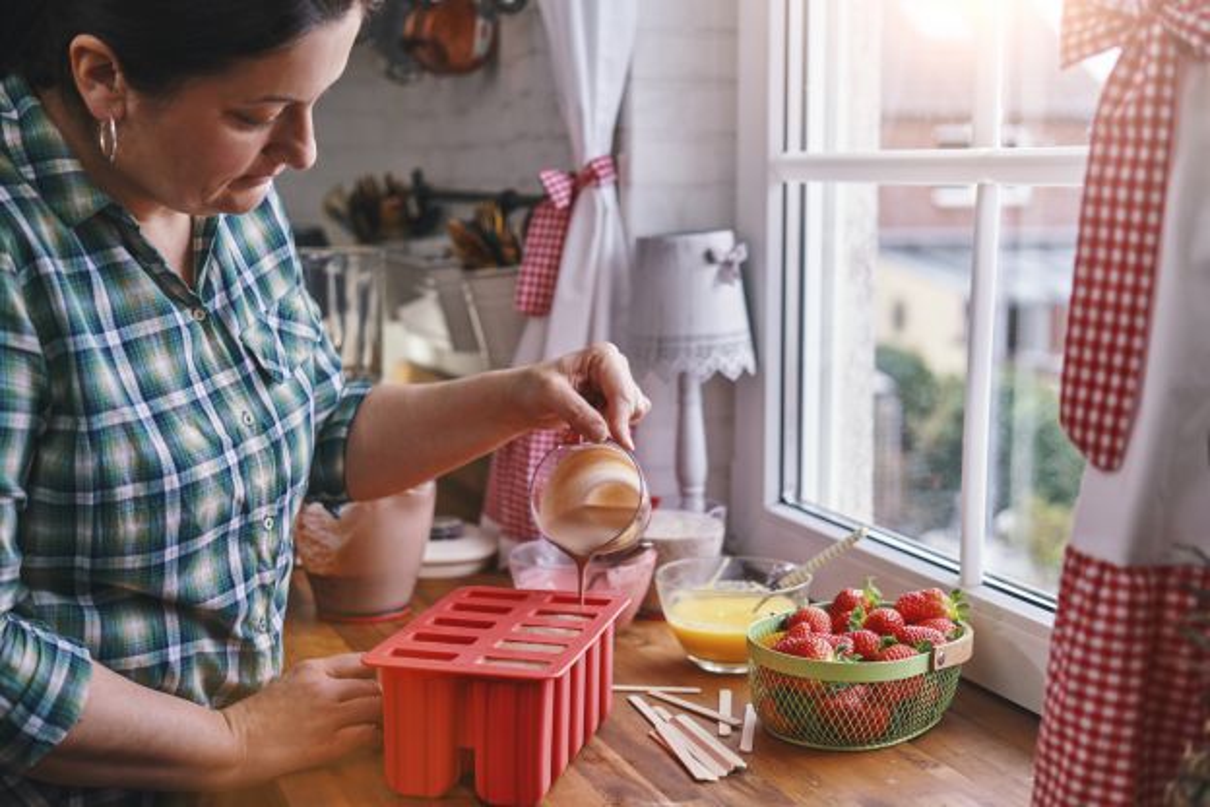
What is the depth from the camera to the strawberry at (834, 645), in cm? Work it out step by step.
Edges: (819, 644), (853, 644)
Physical size across the line of sight ~ 3.2 cm
Apparent size = 853 - 819 = 34 px
Focal length ~ 1430 px
Distance = focal length * physical size / apparent size = 1430 * 3.2 / 34 = 134.6 cm
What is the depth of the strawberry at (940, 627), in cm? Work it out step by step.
Edges: (914, 625), (959, 629)
Physical size across the line of sight ~ 4.2 cm
Apparent size = sqrt((959 - 914)**2 + (629 - 625)**2) = 45 px
Distance = focal length * physical size / apparent size = 1430 * 4.2 / 45 = 133.5 cm
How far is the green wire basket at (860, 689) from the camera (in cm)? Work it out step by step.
Edges: (748, 645), (972, 656)
Physical size across the line of sight ~ 20.6 cm
Apparent size = sqrt((972 - 748)**2 + (656 - 645)**2) = 224 px
Distance = focal length * physical size / apparent size = 1430 * 20.6 / 224 = 131.5 cm
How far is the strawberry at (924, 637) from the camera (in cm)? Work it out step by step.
Edges: (898, 631), (942, 643)
Physical size across the line of sight ~ 4.3 cm
Apparent size = sqrt((942 - 898)**2 + (643 - 631)**2) = 46 px
Distance = focal length * physical size / apparent size = 1430 * 4.3 / 46 = 133.7 cm
